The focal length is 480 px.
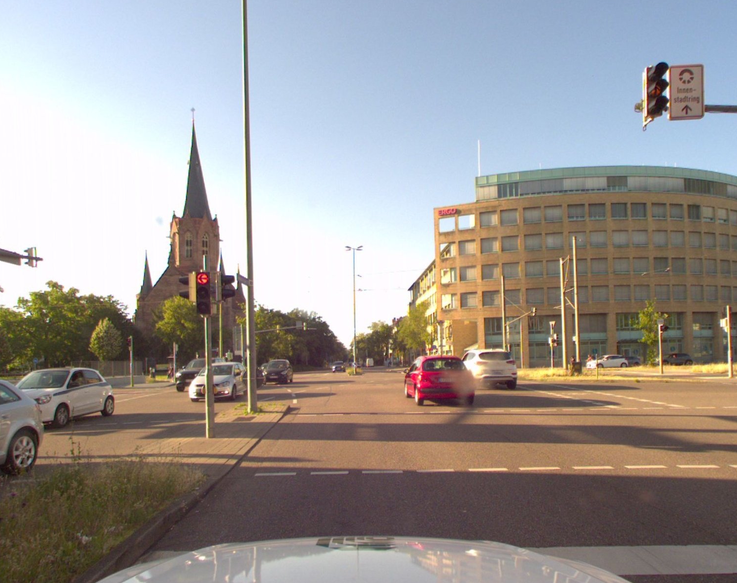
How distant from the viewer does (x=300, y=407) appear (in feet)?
46.2

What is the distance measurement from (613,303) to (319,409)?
5911cm

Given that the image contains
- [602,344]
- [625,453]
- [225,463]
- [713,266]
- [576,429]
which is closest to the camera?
[225,463]

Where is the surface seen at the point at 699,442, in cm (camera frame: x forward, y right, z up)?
(779, 540, -245)

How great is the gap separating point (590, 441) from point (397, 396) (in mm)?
9387

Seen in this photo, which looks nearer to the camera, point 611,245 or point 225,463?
point 225,463

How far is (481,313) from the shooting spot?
64.6 meters

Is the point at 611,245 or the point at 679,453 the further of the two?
the point at 611,245

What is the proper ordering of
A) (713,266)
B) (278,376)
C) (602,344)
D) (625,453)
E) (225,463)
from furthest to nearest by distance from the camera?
(713,266) > (602,344) > (278,376) > (625,453) > (225,463)

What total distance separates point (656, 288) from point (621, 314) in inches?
216

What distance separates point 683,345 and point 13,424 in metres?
74.3

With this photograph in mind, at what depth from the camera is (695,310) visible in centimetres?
6479

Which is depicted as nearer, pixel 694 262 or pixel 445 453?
pixel 445 453

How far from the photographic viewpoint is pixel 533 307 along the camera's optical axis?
207 feet

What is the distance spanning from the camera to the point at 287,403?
15.5m

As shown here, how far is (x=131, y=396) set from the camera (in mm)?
21965

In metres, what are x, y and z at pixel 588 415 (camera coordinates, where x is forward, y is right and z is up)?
(11.27, 5.19, -2.93)

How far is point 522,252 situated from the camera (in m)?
64.4

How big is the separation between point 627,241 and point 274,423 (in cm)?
6464

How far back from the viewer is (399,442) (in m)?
8.10

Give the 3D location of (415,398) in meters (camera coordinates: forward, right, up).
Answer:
(15.74, 1.55, -3.58)

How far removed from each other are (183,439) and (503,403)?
9.22 meters

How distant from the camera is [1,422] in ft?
20.0
